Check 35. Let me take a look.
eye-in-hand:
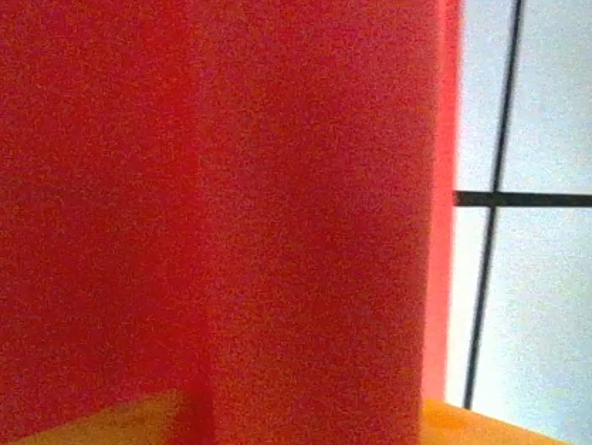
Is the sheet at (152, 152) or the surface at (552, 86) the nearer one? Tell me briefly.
Closer: the sheet at (152, 152)

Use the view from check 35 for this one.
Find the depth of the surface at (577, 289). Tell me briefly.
It's about 181 mm away.

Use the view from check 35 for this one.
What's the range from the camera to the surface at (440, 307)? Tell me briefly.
Estimated at 143 mm.

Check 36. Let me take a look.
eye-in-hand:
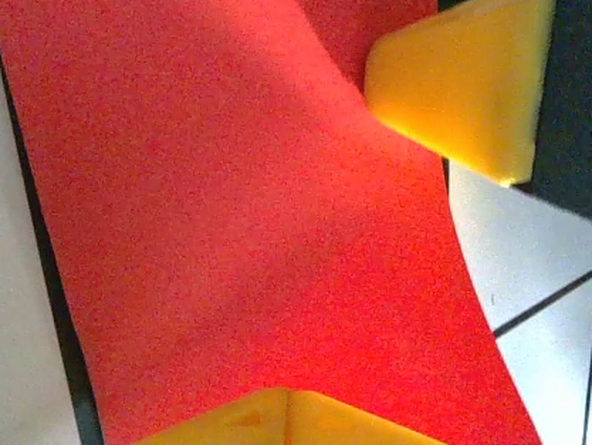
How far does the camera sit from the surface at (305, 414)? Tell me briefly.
Estimated at 81 mm.

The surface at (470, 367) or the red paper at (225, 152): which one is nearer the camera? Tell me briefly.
The red paper at (225, 152), by the look of it.

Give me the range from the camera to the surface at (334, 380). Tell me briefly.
About 135 mm from the camera.

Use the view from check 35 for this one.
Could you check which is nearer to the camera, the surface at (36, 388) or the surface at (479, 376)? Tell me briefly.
The surface at (36, 388) sits closer.

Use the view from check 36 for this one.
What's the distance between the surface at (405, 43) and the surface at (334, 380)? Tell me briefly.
They're about 78 mm apart.

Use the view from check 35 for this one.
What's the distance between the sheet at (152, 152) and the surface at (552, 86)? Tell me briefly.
That's roughly 117 mm.

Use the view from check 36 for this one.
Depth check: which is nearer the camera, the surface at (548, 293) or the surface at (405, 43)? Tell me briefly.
That's the surface at (405, 43).

